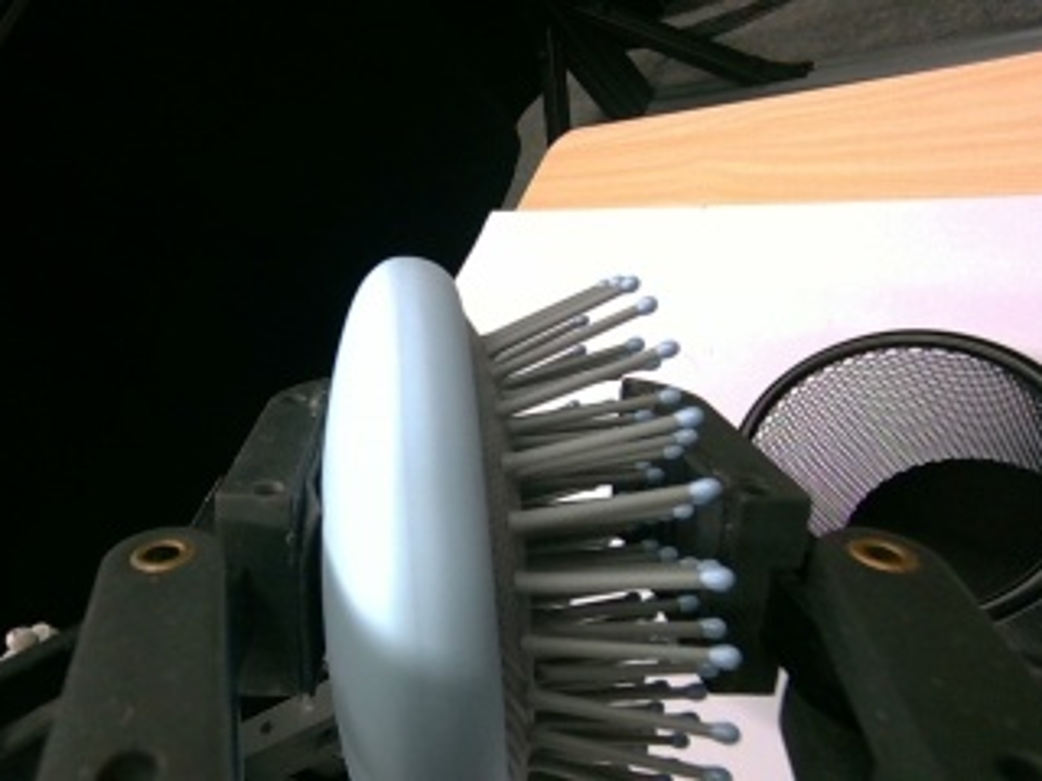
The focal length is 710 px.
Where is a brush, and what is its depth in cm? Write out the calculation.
Pixel: (532, 649)
Endpoints: (323, 519), (695, 519)
Size in the image = 695 - 323 = 372 px
Physical size ≈ 4.2 cm
Distance = focal length × physical size / size in the image = 710 × 4.2 / 372 = 8.0 cm
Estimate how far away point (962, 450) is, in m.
0.25
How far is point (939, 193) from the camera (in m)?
0.35
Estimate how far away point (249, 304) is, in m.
1.21
